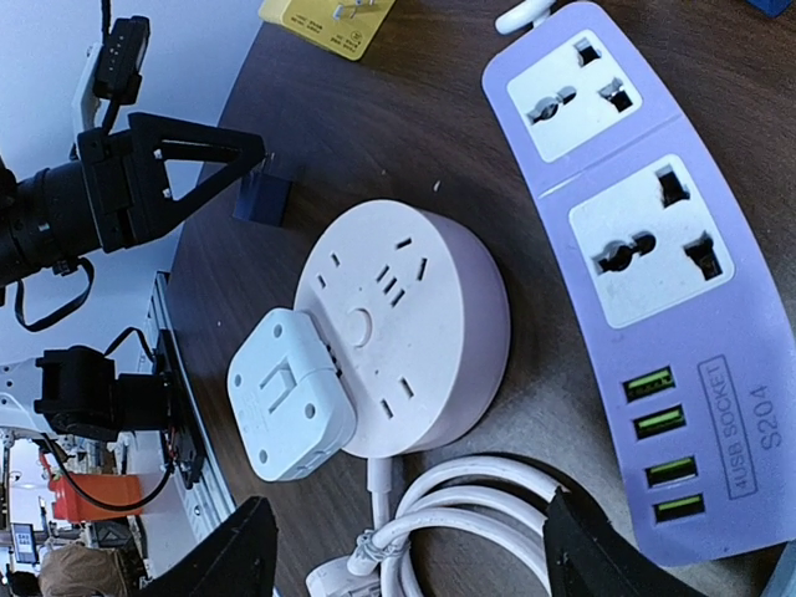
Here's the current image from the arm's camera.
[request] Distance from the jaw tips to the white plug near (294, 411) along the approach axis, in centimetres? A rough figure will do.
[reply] 6 centimetres along the approach axis.
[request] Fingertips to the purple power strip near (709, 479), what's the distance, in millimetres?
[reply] Approximately 71 millimetres.
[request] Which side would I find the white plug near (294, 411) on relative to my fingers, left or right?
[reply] I'm going with left.
